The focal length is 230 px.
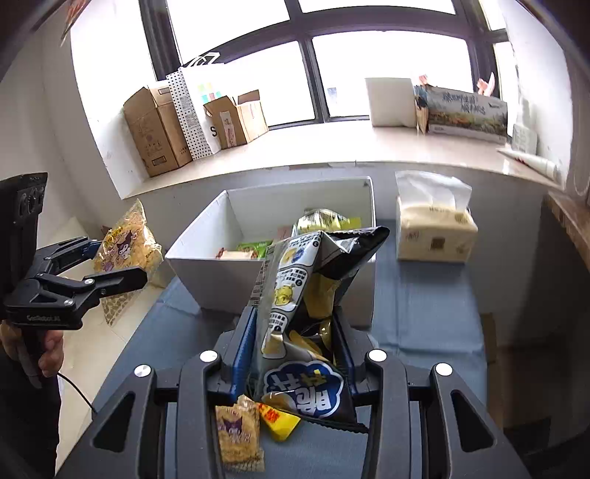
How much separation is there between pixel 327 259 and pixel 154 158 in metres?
0.999

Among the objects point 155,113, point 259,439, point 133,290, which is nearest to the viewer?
point 133,290

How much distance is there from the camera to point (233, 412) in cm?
19.7

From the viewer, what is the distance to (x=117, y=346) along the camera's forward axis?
640 mm

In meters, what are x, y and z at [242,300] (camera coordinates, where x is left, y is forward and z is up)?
(0.069, 0.314, -0.066)

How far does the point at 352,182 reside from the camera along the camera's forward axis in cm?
36.0

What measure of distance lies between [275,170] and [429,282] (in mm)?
377

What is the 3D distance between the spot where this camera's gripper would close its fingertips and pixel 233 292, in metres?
0.192

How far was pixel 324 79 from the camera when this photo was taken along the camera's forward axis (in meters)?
0.728

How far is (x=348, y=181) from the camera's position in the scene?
36.2 centimetres

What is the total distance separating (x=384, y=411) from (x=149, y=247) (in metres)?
0.183

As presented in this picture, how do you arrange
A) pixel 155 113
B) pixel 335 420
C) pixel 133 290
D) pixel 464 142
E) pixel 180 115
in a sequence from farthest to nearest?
pixel 180 115, pixel 155 113, pixel 464 142, pixel 133 290, pixel 335 420

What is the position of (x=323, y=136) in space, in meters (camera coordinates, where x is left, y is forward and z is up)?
(-0.097, 0.615, 0.356)

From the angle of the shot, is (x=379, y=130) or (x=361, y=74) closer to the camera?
(x=379, y=130)

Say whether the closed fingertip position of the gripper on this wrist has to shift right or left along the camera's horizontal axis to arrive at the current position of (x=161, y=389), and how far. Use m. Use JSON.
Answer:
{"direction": "left", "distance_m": 0.046}

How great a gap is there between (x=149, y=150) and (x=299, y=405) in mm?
1039

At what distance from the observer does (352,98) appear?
75.5cm

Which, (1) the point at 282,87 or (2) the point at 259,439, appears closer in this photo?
(2) the point at 259,439

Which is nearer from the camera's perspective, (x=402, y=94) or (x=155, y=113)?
(x=402, y=94)

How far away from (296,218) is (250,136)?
55.4cm

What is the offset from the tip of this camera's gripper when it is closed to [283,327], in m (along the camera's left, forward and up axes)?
(0.004, -0.050, 0.010)

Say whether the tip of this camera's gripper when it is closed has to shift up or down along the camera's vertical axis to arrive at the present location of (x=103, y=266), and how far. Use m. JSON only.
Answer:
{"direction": "up", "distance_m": 0.025}

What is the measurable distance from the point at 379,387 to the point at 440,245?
326 mm

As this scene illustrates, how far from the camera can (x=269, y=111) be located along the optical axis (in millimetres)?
896

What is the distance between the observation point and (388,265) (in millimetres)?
353

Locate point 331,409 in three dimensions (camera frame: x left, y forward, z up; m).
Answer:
(-0.015, 0.068, -0.057)

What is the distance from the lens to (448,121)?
1.527 feet
